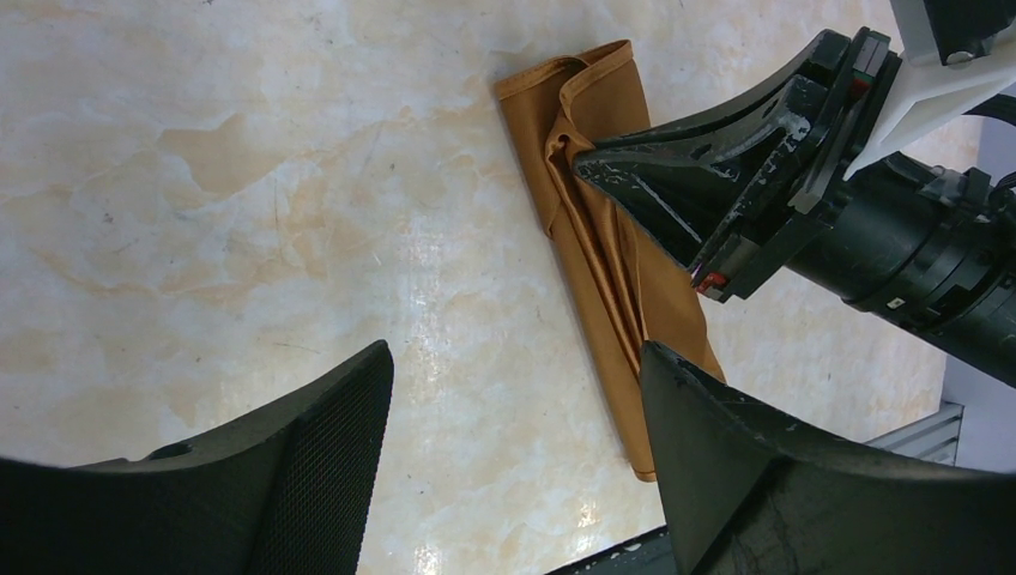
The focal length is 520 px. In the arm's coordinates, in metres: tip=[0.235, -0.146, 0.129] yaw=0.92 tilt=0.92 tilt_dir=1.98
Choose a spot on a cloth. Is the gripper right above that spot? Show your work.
Cloth: pixel (573, 101)
Going straight down, the gripper lands at: (384, 307)
Offset right in the image: about 0.089 m
Offset up in the image: about 0.101 m
Image right, in the arm's axes = (cos(yaw), sin(yaw)) = (cos(0.92), sin(0.92)) = (0.606, 0.796)
Image up, in the arm's axes = (-sin(yaw), cos(yaw)) = (-0.796, 0.606)
Move = offset right * image right + offset up * image up = 0.089 * (0.606, 0.796) + 0.101 * (-0.796, 0.606) = (-0.026, 0.132) m
Goal = tip + move = (0.235, -0.146) + (-0.026, 0.132) = (0.209, -0.014) m
Length of the move = sqrt((-0.026)^2 + 0.132^2) = 0.135 m
Lined up (within 0.02 m)? 0.135 >= 0.02, so no
